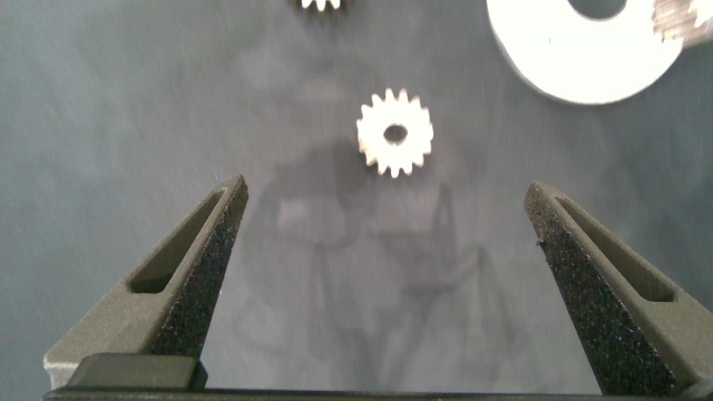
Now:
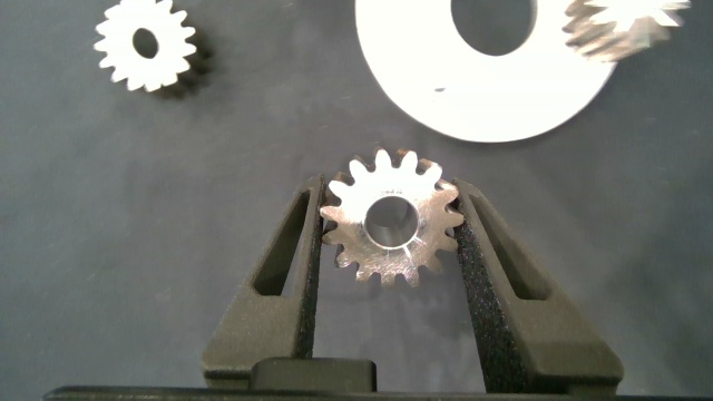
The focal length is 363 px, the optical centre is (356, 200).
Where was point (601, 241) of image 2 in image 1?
[642, 198]
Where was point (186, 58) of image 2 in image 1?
out of view
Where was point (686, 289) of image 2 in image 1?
[699, 247]
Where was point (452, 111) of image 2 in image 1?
[550, 66]
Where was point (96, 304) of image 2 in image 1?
hidden
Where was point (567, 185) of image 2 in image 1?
[624, 147]
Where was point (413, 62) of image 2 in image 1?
[526, 18]
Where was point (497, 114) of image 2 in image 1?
[585, 75]
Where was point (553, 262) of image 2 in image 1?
[602, 211]
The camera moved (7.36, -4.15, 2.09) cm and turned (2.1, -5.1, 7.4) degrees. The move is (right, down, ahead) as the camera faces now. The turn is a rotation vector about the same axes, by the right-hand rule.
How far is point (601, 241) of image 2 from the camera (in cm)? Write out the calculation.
In image 1: (642, 198)
Lens distortion: small
With the camera's turn undone = (642, 198) rotated by (-2.1, 5.1, -7.4) degrees = (696, 170)
Parallax in x = 696 − 601 = 95 px
Pixels from centre = 696 − 356 = 340 px
Depth = (focal length × move right − pixels from centre × move ahead) / parallax = (363 × 7.36 − 340 × 2.09) / 95 = (2671.68 − 710.6) / 95 = 1961.08 / 95 = 20.6 cm
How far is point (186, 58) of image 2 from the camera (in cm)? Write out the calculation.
In image 1: out of view, so can't triangulate
Depth ≈ 16.5 cm
